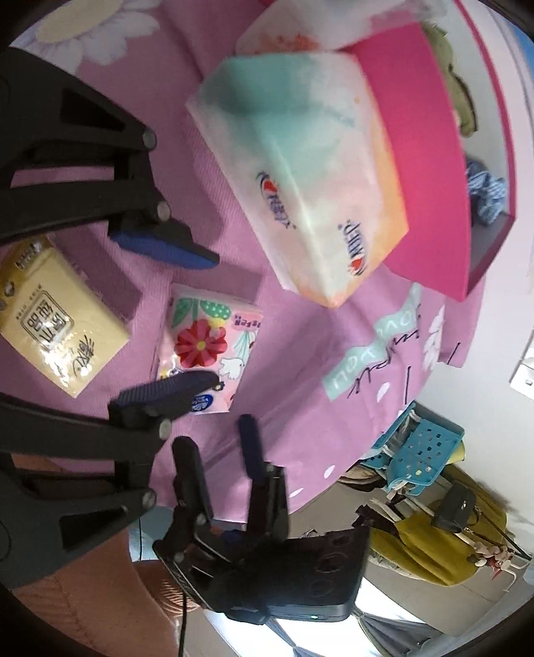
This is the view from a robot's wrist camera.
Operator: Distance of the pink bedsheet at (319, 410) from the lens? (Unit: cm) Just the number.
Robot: 26.1
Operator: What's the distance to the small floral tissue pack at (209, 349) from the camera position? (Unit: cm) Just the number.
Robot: 13.2
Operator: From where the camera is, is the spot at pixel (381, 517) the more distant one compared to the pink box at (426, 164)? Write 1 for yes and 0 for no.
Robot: 1
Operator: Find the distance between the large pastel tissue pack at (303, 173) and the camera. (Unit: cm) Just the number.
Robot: 8.8
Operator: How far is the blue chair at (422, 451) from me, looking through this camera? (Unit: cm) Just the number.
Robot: 61.0
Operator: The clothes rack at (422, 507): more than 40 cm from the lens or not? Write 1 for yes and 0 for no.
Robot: 1
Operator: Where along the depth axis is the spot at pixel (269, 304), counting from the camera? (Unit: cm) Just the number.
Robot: 17.0
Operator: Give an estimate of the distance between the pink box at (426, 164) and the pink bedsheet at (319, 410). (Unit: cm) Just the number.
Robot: 24.7
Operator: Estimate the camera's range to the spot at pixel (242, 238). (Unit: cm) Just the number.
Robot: 14.3
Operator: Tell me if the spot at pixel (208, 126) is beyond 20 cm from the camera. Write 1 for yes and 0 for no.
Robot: 0
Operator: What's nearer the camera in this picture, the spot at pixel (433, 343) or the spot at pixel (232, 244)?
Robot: spot at pixel (232, 244)
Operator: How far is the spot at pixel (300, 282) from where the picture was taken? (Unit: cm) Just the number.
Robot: 13.9
